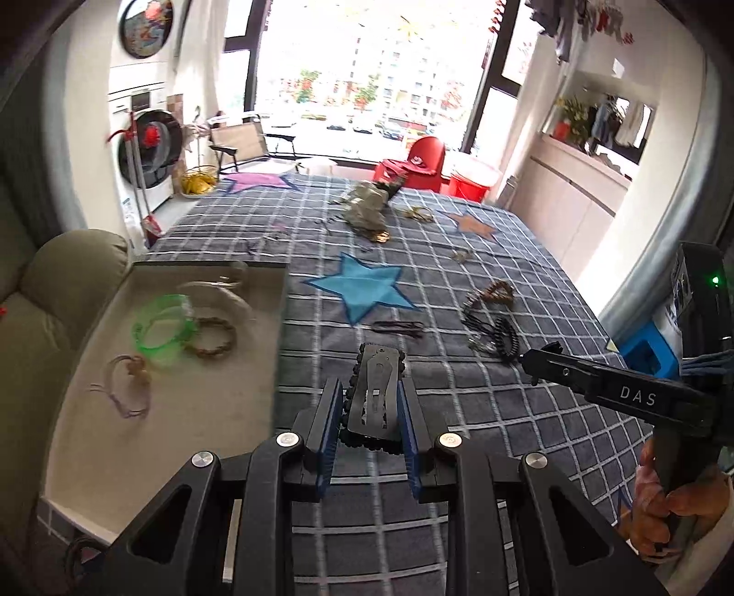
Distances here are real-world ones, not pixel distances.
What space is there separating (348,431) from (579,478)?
0.27 metres

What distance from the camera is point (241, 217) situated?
1.377 feet

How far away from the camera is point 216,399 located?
0.671 feet

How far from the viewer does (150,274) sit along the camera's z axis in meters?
0.26

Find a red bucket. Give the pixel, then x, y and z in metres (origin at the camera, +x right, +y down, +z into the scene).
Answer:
(472, 179), at (0.745, -0.978, 1.797)

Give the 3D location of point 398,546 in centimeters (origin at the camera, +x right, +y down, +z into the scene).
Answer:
(2.1, 16.7, 15.1)

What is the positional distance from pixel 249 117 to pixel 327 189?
1669mm

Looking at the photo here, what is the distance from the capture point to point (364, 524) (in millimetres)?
162

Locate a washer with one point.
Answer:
(146, 152)

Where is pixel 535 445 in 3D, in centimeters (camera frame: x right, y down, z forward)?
(16.3, 13.0, 22.3)

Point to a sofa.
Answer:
(40,293)

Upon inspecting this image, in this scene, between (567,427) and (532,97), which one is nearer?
(567,427)

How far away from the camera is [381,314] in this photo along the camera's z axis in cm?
31.5

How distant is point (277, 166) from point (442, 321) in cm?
159.4

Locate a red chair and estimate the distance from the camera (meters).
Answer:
(419,161), 1.769 meters

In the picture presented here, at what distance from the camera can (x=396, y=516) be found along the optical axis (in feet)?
0.55

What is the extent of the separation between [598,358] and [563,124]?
7.206ft

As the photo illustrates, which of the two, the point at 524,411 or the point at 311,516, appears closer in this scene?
the point at 311,516

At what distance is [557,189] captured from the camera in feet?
4.92

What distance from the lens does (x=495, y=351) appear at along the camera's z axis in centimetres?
30.0
